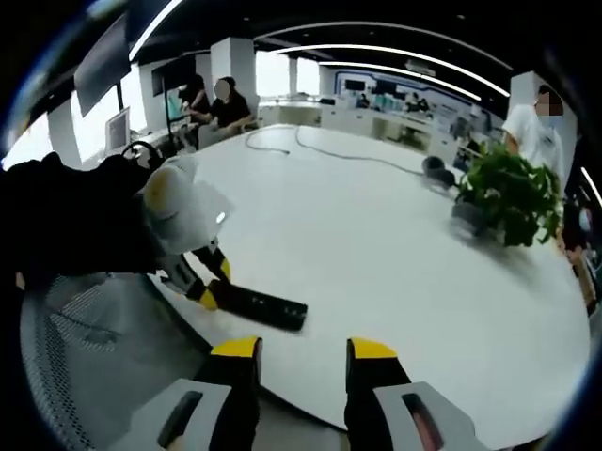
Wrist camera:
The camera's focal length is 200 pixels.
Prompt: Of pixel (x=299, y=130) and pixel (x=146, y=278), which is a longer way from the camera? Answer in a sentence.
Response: Between pixel (x=299, y=130) and pixel (x=146, y=278), the object deeper in the scene is pixel (x=299, y=130).

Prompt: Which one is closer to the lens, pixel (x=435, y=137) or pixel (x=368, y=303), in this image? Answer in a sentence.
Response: Of pixel (x=435, y=137) and pixel (x=368, y=303), the shallower in depth is pixel (x=368, y=303).

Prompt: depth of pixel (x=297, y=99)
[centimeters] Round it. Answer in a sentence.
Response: The depth of pixel (x=297, y=99) is 359 centimeters.

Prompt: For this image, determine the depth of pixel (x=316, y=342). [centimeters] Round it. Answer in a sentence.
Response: Pixel (x=316, y=342) is at a depth of 23 centimeters.

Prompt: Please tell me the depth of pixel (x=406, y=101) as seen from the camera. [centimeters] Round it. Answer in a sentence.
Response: The depth of pixel (x=406, y=101) is 334 centimeters.

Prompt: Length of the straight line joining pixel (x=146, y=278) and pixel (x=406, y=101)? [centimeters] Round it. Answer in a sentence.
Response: The segment joining pixel (x=146, y=278) and pixel (x=406, y=101) has a length of 538 centimeters.

